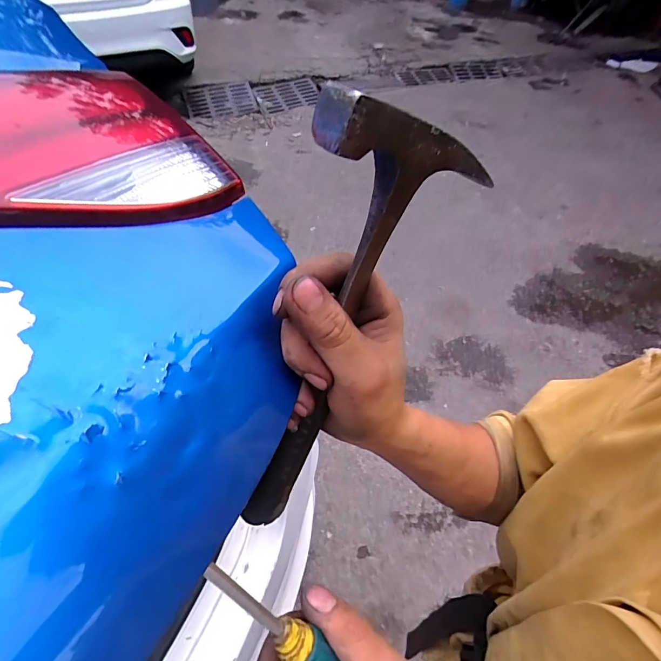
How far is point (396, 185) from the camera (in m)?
0.23
